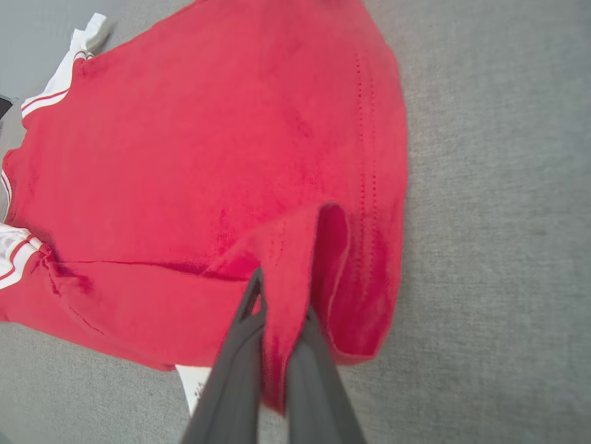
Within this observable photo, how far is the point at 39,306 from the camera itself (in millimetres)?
213

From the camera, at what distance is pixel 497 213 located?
0.102 m

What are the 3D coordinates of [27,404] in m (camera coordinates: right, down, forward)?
(-0.228, 0.155, 0.221)

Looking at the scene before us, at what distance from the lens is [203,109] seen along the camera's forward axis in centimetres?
17.6

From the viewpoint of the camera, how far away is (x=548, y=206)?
9.7 centimetres

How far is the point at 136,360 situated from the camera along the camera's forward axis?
0.162 meters

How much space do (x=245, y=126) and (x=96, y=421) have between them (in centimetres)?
20.7

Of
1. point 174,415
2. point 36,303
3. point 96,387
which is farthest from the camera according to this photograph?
point 36,303

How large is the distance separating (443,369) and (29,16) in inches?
34.79

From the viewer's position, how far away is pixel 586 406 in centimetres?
8.1

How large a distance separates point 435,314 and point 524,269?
2.9 centimetres

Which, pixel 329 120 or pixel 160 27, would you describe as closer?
pixel 329 120

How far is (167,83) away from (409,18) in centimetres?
14.8

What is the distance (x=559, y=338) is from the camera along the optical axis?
0.088 metres

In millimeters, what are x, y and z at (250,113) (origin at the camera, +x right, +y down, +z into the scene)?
(-23, -55, 158)

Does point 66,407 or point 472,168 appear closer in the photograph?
point 472,168

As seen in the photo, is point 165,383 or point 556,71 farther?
point 165,383

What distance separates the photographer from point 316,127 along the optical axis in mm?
138

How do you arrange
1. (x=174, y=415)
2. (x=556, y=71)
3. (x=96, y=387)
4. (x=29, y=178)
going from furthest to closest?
(x=29, y=178) → (x=96, y=387) → (x=174, y=415) → (x=556, y=71)

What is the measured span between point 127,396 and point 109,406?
2.1 cm

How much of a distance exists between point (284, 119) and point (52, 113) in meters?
0.271

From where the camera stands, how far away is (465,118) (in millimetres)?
114

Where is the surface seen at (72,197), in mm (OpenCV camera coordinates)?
(-178, -21, 228)
